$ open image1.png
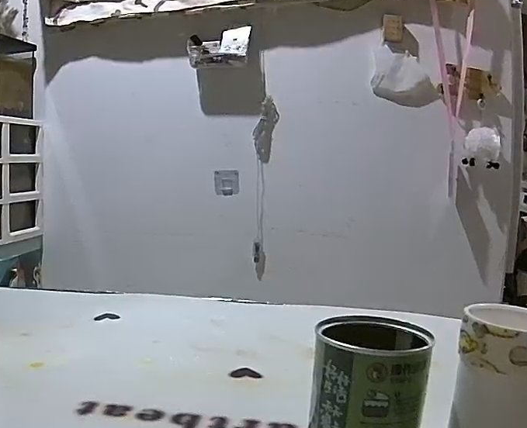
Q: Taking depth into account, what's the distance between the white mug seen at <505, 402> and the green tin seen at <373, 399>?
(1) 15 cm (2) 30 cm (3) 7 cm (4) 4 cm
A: 3
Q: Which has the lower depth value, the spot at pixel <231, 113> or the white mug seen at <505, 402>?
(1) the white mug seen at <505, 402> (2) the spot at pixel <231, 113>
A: 1
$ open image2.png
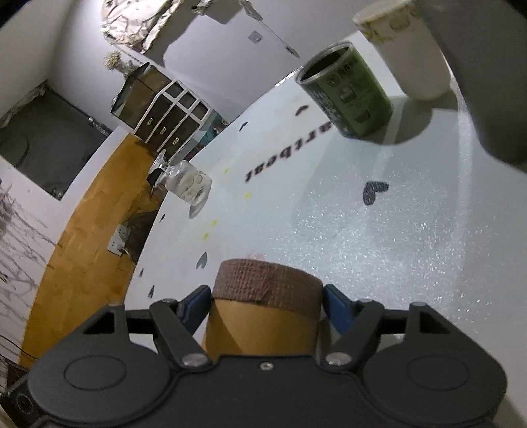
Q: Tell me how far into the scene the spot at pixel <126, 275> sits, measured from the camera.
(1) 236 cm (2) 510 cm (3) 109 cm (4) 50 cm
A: 3
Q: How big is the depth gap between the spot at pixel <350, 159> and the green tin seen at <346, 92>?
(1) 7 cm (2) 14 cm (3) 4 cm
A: 3
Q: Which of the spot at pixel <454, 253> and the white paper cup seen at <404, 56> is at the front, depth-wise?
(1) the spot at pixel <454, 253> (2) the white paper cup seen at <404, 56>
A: 1
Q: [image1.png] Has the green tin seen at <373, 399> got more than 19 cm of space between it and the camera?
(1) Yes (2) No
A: 1
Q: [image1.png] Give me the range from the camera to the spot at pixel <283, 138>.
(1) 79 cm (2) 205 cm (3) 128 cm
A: 3
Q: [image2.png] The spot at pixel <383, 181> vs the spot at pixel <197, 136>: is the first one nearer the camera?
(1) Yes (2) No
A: 1
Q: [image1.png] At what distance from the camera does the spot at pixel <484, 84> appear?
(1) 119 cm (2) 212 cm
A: 1
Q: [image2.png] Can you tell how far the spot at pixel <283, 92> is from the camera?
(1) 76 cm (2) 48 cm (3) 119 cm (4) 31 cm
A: 2
